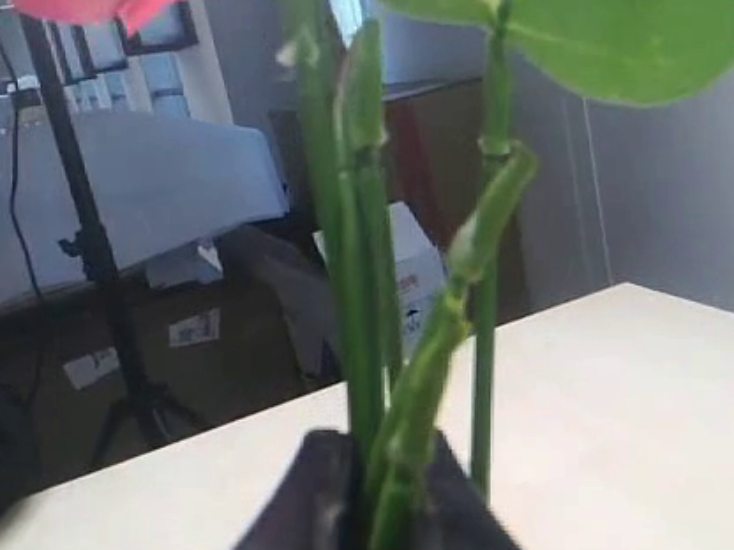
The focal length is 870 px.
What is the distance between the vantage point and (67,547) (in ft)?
1.958

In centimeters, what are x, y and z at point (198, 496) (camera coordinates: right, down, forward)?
(-11.9, 15.6, 62.0)

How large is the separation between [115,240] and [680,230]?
3.420 feet

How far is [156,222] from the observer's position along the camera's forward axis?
1738 millimetres

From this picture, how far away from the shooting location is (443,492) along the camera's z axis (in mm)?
96

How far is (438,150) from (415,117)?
0.081 meters

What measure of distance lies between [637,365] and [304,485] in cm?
59.8

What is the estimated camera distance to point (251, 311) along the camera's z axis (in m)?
1.823

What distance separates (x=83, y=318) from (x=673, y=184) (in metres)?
1.127

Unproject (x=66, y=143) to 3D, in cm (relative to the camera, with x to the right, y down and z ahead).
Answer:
(-47.3, -20.7, 137.9)

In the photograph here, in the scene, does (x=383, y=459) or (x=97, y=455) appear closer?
(x=383, y=459)

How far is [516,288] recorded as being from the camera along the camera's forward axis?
6.029 feet

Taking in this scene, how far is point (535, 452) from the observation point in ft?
1.874

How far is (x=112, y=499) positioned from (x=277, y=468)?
0.126m

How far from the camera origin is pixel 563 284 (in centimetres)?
169.1

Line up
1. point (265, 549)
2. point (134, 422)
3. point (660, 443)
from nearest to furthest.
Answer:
point (265, 549)
point (660, 443)
point (134, 422)

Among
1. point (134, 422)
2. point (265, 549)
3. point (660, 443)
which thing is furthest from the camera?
point (134, 422)

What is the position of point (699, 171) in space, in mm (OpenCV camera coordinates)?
(465, -144, 1212)

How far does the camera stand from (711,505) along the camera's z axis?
47.8 cm

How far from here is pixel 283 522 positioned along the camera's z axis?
9.0 centimetres

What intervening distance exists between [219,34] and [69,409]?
123.2cm

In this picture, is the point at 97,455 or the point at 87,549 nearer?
the point at 87,549

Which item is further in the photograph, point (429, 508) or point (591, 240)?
point (591, 240)
